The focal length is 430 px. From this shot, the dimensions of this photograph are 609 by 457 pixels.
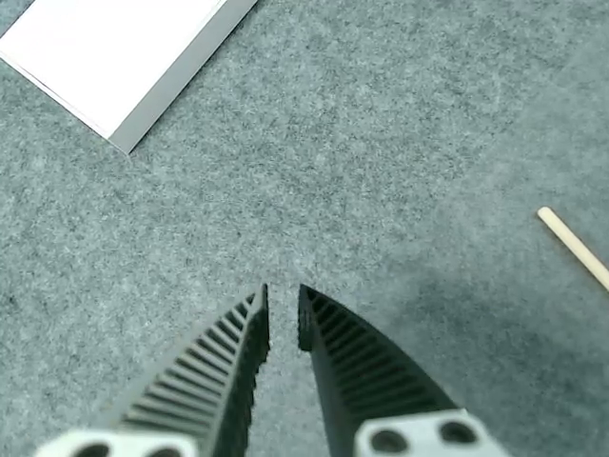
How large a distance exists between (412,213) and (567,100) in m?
0.10

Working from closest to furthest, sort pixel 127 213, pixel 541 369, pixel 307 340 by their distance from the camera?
1. pixel 307 340
2. pixel 541 369
3. pixel 127 213

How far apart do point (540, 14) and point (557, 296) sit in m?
0.15

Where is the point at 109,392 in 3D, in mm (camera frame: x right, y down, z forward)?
(-99, 84, 221)

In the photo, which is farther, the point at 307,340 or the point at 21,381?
the point at 21,381

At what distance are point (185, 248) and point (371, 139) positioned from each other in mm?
117

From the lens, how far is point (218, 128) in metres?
0.24

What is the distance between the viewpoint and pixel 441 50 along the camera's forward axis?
0.24 m

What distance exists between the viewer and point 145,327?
225 mm

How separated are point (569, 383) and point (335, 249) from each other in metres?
0.12

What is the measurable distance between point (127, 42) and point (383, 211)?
0.17 meters

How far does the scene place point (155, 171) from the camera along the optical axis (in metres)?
0.24

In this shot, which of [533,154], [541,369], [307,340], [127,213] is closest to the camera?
[307,340]

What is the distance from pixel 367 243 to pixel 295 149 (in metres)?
0.07

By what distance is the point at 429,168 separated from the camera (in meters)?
0.22

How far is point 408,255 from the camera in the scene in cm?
21.6

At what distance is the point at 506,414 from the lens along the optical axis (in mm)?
195

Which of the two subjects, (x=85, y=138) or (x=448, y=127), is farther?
(x=85, y=138)

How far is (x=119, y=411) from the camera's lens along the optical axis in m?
0.08

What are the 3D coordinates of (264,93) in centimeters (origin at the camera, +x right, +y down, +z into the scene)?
(-2.3, -7.7, 24.6)

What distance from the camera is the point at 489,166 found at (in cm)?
22.1

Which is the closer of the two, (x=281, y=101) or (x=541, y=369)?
(x=541, y=369)

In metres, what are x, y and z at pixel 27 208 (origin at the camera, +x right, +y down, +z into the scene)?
(-0.160, -0.012, 0.249)
